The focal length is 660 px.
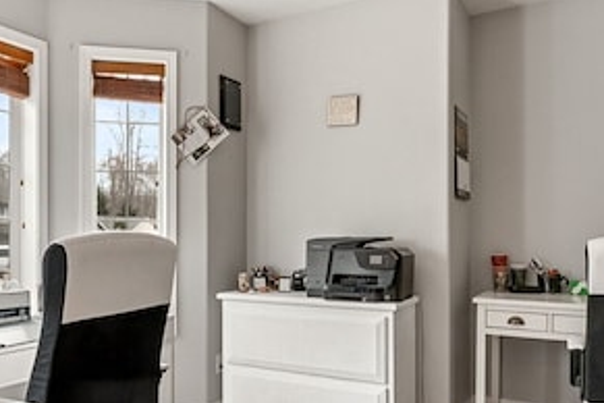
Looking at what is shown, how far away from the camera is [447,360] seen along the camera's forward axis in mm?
3550

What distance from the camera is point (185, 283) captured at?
3666mm

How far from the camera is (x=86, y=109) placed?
3536mm

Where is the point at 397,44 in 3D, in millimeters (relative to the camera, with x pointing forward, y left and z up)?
(3727, -498, 846)

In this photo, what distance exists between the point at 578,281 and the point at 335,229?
134 cm

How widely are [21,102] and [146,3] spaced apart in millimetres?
902

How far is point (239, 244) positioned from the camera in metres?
4.05

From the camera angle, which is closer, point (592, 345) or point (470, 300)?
point (592, 345)

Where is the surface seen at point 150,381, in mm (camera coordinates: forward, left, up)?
(2131, 513, -605)

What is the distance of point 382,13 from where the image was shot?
3.78 m

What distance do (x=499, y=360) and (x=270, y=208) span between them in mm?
1617

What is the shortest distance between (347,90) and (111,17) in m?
1.39

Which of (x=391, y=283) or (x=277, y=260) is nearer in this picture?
(x=391, y=283)

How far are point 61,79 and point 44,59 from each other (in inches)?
5.3

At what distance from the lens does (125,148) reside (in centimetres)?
368

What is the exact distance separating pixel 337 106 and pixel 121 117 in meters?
1.24

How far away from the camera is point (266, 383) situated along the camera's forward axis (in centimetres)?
342

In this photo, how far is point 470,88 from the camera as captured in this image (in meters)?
4.12

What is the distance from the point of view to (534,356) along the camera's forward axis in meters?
3.92

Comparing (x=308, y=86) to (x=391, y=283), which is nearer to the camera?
(x=391, y=283)

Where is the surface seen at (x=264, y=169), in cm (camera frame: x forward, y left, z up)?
(410, 25, 20)
